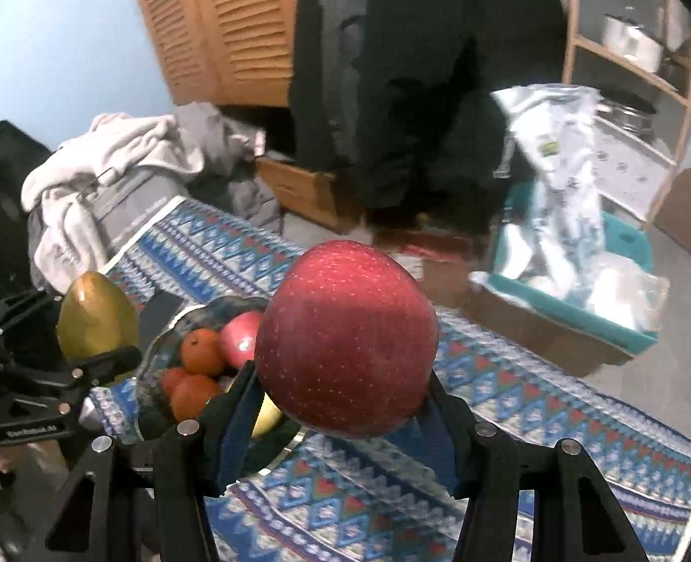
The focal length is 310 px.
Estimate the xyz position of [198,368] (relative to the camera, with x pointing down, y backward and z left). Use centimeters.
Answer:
(10.6, -33.8, 17.9)

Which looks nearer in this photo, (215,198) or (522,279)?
(522,279)

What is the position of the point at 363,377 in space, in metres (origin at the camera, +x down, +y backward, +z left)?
(0.027, -0.085, -0.005)

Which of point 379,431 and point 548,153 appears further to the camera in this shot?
point 548,153

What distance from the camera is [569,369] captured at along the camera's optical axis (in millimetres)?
477

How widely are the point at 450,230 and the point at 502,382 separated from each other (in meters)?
0.558

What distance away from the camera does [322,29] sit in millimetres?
410

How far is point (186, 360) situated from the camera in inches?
13.45

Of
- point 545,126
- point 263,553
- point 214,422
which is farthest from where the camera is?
point 545,126

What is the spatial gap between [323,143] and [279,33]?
0.988 ft

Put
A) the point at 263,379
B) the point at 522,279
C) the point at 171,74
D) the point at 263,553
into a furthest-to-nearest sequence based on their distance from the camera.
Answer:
the point at 171,74, the point at 522,279, the point at 263,553, the point at 263,379

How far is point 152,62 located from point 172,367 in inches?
45.48

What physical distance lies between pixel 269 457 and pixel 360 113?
513 millimetres

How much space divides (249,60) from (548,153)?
0.721 meters

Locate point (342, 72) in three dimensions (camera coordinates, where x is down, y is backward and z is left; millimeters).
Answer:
(-364, -450, 3)

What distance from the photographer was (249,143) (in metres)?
0.899

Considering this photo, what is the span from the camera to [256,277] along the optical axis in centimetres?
45.3

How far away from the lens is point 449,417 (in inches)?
3.11

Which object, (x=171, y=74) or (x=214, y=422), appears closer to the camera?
(x=214, y=422)

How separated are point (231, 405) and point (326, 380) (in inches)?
1.16

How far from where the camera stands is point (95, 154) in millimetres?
453

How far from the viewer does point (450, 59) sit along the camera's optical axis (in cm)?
36.0

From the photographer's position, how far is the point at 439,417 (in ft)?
0.265
